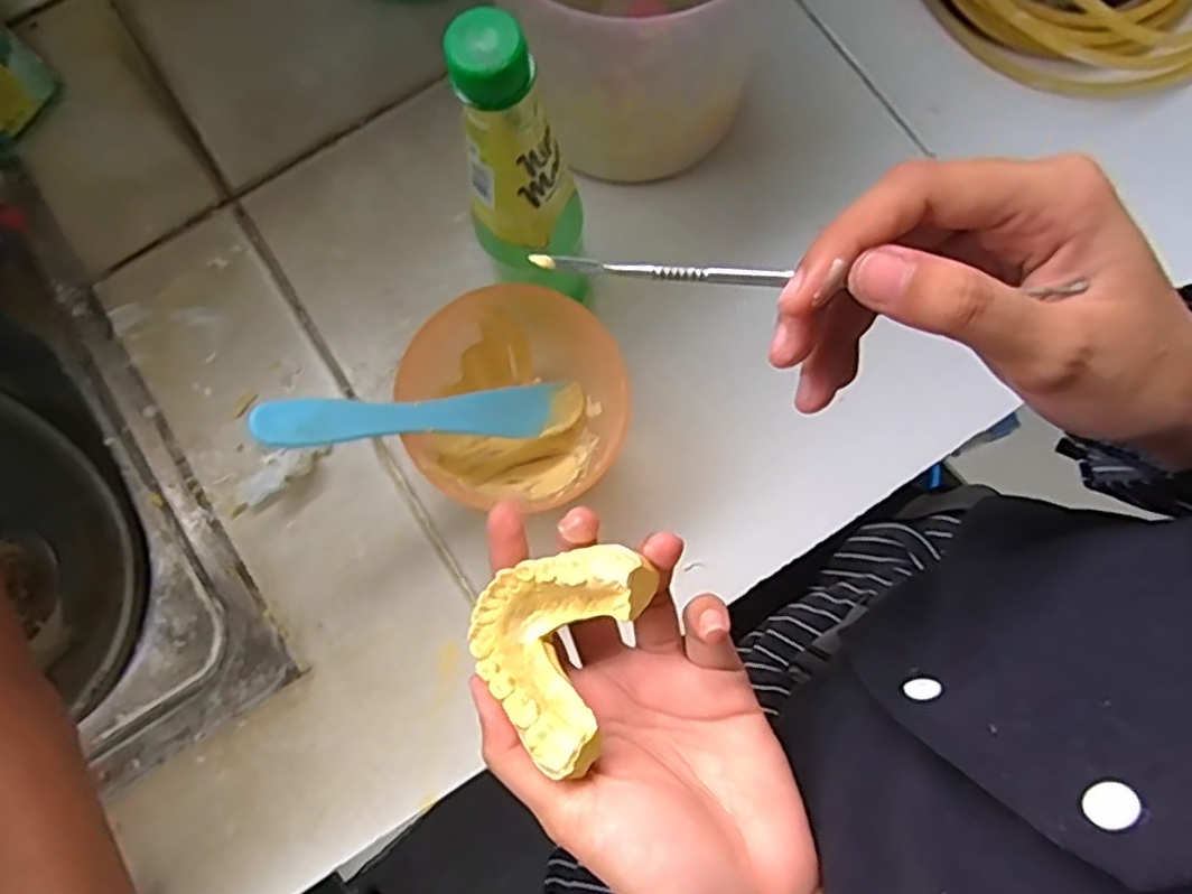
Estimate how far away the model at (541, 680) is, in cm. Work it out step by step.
Opposite edges: (563, 551), (563, 780)
Real size ≈ 7.6 cm
Size in the image = 780 - 551 = 229 px
Focal length ≈ 760 px
Depth = focal length · real size / size in the image = 760 · 7.6 / 229 = 25.2 cm
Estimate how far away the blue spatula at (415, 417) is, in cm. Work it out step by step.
Opposite edges: (248, 428), (582, 409)
Real size ≈ 17.5 cm
Size in the image = √((582 - 248)² + (428 - 409)²) = 335 px
Depth = focal length · real size / size in the image = 760 · 17.5 / 335 = 39.7 cm
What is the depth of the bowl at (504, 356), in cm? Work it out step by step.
Opposite edges: (393, 397), (631, 397)
Real size ≈ 13.6 cm
Size in the image = 631 - 393 = 238 px
Depth = focal length · real size / size in the image = 760 · 13.6 / 238 = 43.4 cm
